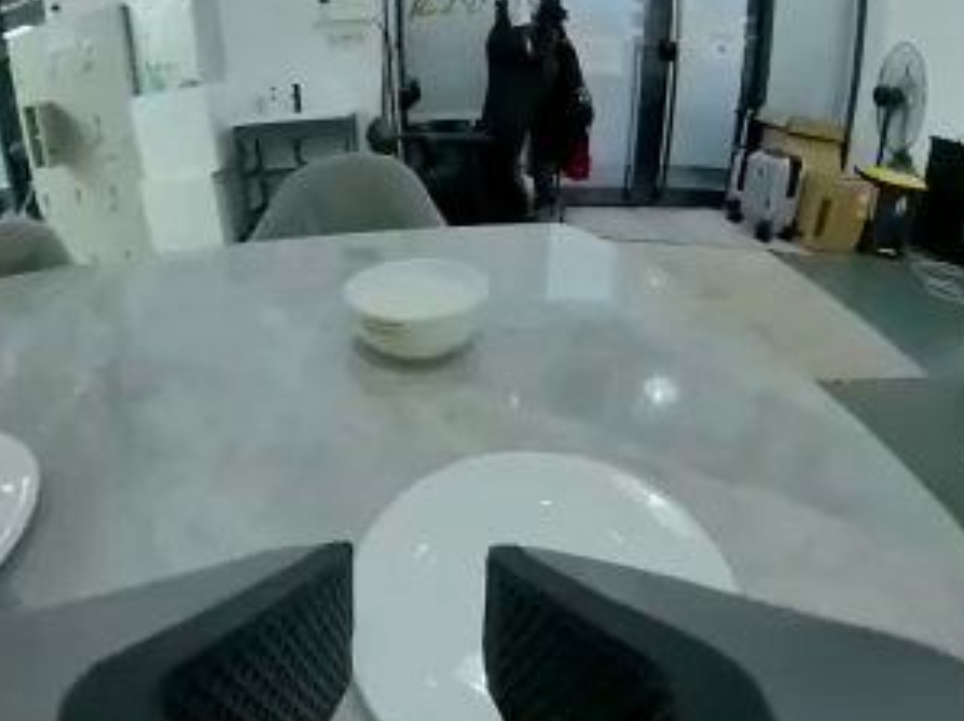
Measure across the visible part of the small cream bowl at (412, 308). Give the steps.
Physical size: about 8.3 cm
Opposite edges: (350, 312), (480, 312)
Size in pixels = 480 - 350 = 130 px
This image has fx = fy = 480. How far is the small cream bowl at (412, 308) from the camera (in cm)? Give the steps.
Depth = focal length * physical size / size in pixels = 480 * 8.3 / 130 = 30.6 cm
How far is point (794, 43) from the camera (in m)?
2.784
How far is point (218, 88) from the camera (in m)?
2.583
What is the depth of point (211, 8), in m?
2.540
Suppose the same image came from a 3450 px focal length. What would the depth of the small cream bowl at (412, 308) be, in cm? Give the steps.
Depth = focal length * physical size / size in pixels = 3450 * 8.3 / 130 = 220.3 cm
